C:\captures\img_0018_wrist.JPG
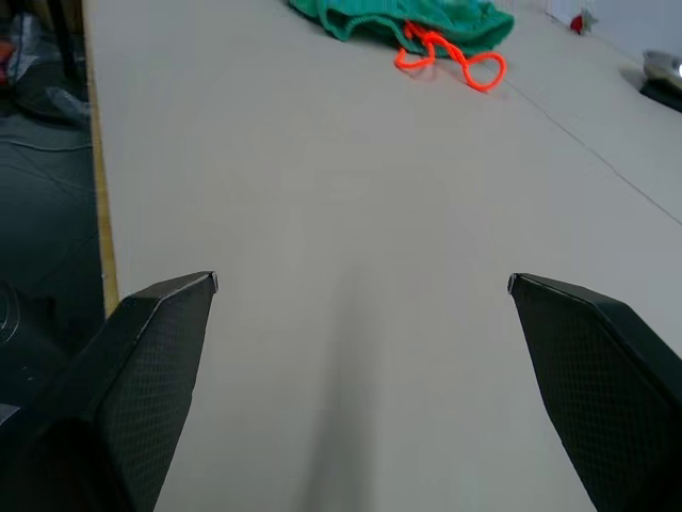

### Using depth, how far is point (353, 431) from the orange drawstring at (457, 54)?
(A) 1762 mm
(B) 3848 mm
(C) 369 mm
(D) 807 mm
C

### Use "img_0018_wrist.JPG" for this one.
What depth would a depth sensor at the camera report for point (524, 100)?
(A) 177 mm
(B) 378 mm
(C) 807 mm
B

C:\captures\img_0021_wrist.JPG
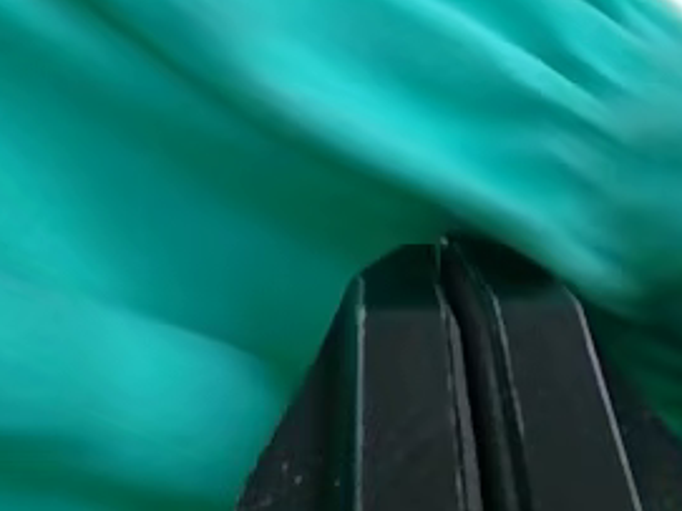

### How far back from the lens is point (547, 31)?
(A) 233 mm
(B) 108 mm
B

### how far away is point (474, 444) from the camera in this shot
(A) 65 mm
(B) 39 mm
A

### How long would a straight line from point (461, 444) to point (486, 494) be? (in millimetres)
3 mm

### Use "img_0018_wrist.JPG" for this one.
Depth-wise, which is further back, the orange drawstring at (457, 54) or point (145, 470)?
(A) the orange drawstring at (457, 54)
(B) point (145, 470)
A

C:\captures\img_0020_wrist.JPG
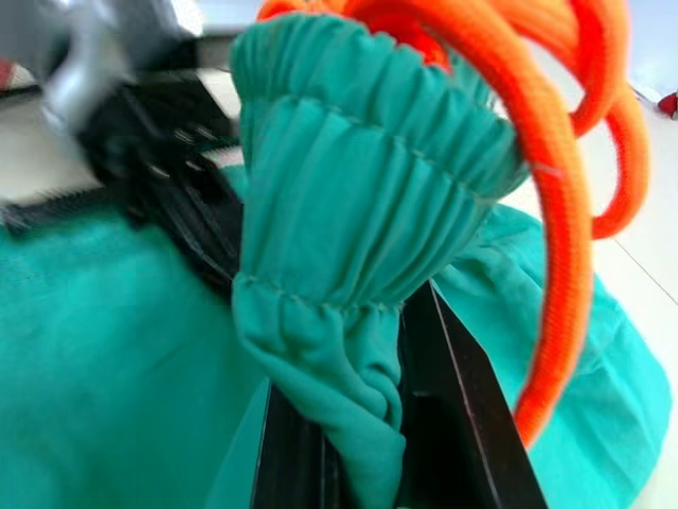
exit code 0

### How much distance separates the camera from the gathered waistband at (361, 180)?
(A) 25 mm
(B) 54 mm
B

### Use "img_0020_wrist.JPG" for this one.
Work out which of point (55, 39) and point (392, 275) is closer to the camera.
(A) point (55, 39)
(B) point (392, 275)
B

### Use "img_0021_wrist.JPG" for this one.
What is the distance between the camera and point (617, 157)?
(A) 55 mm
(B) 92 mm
B

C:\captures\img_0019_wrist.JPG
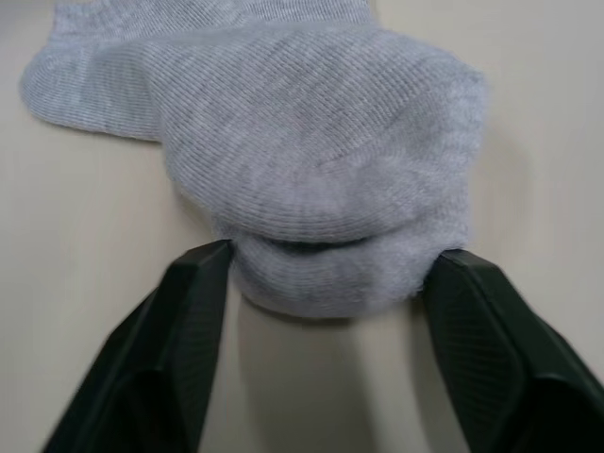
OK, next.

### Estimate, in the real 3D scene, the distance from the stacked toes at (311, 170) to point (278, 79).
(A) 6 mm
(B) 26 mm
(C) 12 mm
B

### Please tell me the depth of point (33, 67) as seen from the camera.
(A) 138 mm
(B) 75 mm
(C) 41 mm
A

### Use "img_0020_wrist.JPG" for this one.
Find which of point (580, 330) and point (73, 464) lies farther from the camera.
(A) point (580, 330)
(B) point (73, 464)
B

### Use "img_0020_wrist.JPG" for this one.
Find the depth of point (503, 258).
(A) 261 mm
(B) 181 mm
B

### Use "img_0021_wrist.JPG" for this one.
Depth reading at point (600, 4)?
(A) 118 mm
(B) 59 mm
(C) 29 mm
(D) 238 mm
A

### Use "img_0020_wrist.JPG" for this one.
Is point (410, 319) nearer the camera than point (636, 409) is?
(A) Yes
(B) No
A

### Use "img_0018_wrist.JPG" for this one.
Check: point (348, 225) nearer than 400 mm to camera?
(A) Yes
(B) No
A

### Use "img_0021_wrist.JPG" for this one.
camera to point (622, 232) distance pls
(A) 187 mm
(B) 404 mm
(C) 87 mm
C

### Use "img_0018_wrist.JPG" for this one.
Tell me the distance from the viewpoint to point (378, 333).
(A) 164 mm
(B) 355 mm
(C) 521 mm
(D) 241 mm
A

